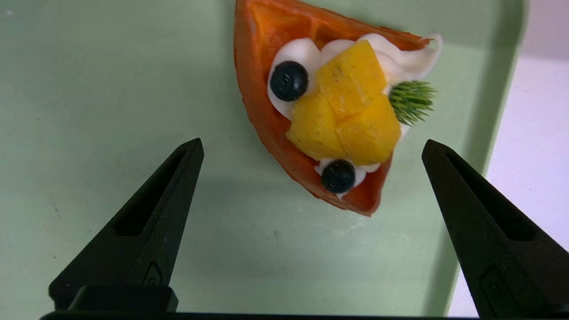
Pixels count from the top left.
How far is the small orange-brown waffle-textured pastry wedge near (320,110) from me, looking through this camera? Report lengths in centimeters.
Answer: approx. 9.2 centimetres
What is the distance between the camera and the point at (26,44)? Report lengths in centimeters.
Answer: approx. 12.4 centimetres
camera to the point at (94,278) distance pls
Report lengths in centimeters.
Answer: approx. 6.1 centimetres
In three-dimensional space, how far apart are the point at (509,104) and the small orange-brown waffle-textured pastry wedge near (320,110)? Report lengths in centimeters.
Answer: approx. 13.5 centimetres
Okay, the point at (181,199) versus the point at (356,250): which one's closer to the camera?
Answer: the point at (181,199)
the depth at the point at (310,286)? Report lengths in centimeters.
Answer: approx. 17.0 centimetres
